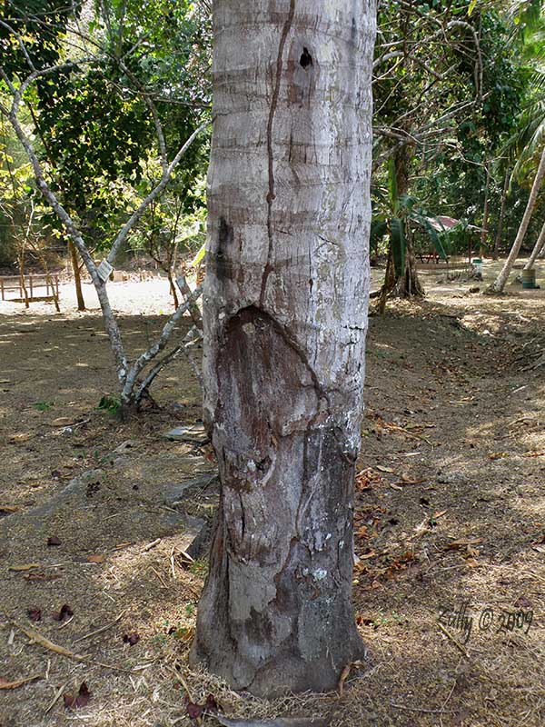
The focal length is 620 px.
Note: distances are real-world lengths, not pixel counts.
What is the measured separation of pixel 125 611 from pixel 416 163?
44.6 ft

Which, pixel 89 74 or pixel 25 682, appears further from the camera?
pixel 89 74

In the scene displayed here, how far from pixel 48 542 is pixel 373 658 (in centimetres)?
175

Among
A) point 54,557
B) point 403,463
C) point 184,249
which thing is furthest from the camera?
point 184,249

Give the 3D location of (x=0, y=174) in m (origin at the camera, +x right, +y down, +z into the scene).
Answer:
(-5.58, -3.86, 12.76)

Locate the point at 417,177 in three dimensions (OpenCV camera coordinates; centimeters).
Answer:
(322, -413, 1385)

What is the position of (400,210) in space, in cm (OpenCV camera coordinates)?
(222, -266, 1083)

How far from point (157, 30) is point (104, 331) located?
18.1ft

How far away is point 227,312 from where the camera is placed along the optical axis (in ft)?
5.90

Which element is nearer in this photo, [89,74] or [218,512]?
[218,512]

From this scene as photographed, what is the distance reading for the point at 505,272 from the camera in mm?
16734

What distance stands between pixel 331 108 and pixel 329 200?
0.24 meters

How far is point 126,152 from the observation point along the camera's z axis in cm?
911

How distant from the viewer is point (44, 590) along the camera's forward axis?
8.77 ft

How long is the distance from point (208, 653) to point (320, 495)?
2.32ft

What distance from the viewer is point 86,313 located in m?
14.1

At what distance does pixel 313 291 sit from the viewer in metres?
1.74

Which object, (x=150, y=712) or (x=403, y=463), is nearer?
(x=150, y=712)

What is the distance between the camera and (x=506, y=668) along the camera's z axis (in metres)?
2.07

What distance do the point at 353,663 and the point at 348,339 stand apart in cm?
109

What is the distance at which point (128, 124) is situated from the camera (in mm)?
8539

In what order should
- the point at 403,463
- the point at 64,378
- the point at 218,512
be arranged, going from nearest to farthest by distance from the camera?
the point at 218,512 → the point at 403,463 → the point at 64,378

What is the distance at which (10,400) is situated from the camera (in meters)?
6.02
